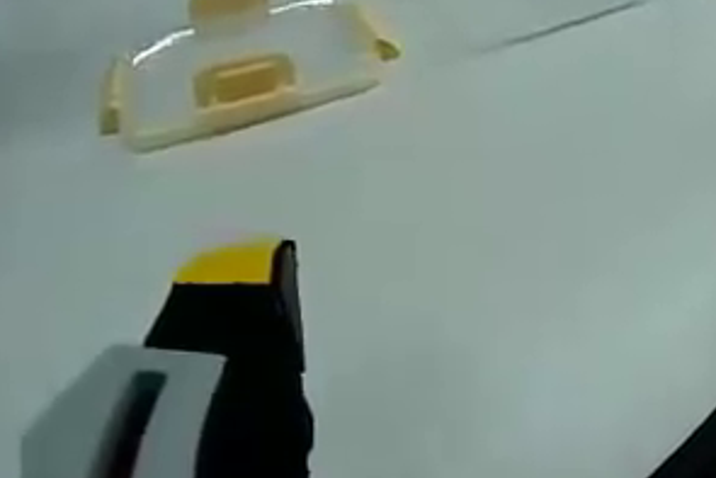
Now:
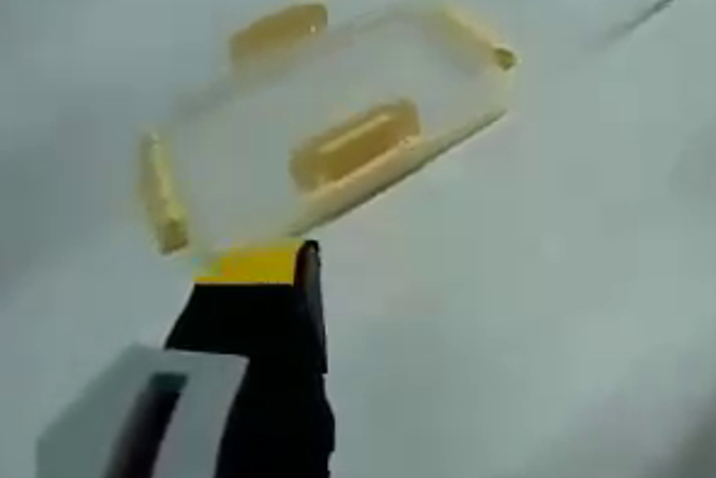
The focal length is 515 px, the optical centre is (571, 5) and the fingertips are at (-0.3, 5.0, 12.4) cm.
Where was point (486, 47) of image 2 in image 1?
[372, 37]
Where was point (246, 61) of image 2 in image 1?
[199, 17]
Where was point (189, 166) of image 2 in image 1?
[137, 80]
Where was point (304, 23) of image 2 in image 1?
out of view
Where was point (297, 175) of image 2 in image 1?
[197, 93]
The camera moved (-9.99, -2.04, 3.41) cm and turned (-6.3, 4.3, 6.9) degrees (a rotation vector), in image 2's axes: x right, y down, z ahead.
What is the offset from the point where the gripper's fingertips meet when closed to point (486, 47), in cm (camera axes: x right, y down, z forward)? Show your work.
Same point in image 1: (372, 37)
Lens distortion: small
With the camera's turn undone = (372, 37) rotated by (6.3, -4.3, -6.9) degrees = (329, 7)
Disparity in x = 329 - 486 = -157 px
Pixels from centre = 329 - 571 = -242 px
Depth = (focal length * move right - pixels from centre * move ahead) / disparity = (515 * (-9.99) - (-242) * 3.41) / (-157) = (-5144.85 - (-825.22)) / (-157) = -4319.63 / (-157) = 27.5 cm
Right of the camera = (x - centre x) * depth / focal length = (486 - 571) * 27.5 / 515 = -4.5 cm
Down from the camera = (y - centre y) * depth / focal length = (47 - 5) * 27.5 / 515 = 2.2 cm
From the fingertips = (right, down, depth) - fingertips = (-4.5, 2.2, 27.5) - (-0.3, 5.0, 12.4) = (-4.2, -2.8, 15.1) cm
Would the fingertips close on that exact spot? no
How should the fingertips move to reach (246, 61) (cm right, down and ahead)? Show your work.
Same point in image 1: (199, 17)
Lens distortion: too large to triangulate
Depth by eye ~ 23.3 cm
Right of the camera ~ -17.3 cm
Down from the camera ~ 3.0 cm
From the fingertips = (right, down, depth) - fingertips = (-17.3, 3.0, 23.3) - (-0.3, 5.0, 12.4) = (-17.0, -2.0, 10.9) cm
Would the fingertips close on that exact spot? no
